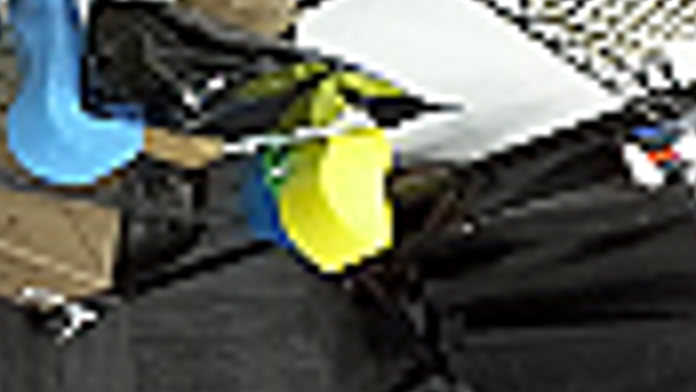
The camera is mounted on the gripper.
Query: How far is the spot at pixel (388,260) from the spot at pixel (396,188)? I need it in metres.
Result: 0.22 m.
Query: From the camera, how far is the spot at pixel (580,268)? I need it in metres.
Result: 1.56 m.
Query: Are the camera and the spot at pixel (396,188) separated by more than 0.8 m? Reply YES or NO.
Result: YES.
